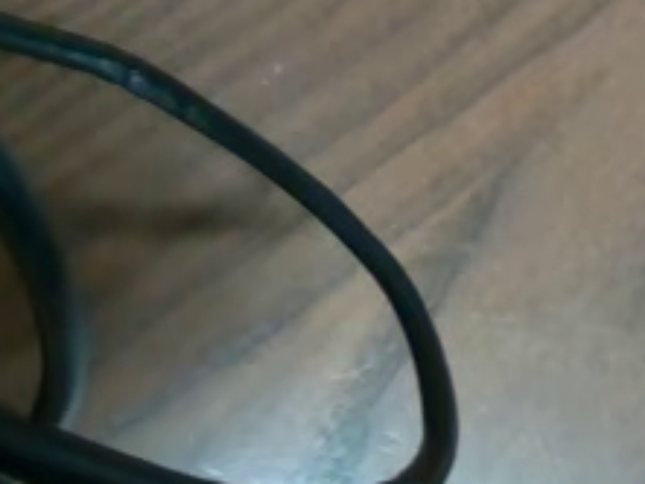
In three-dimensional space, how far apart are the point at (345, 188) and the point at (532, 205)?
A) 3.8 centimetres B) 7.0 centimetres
A
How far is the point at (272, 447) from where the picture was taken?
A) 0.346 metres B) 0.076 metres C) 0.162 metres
C
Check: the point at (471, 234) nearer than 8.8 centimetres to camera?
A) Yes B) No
B
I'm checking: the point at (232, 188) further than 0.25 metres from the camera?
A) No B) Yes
A
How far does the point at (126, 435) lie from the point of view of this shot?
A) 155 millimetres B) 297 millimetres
A
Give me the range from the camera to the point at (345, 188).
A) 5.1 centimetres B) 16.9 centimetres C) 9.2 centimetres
B
